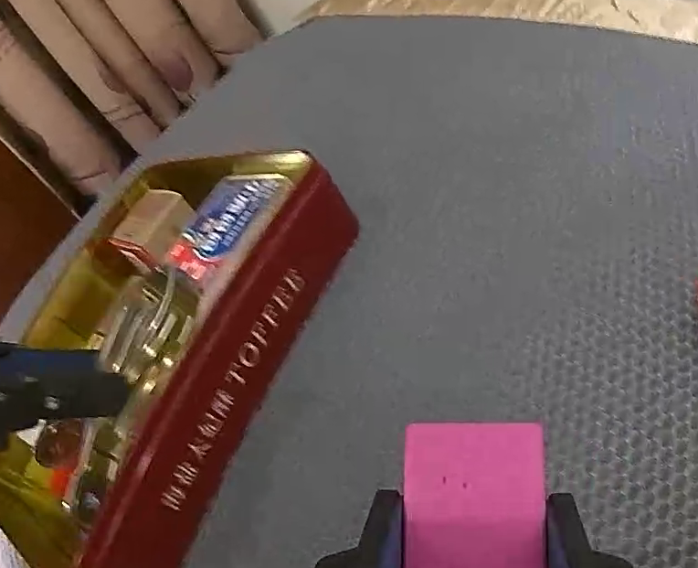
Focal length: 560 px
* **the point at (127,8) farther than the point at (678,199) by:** 504 mm.
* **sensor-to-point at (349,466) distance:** 207 mm.
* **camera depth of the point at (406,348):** 230 mm.
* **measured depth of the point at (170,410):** 213 mm.
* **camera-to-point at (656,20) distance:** 305 mm.
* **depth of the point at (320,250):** 272 mm.
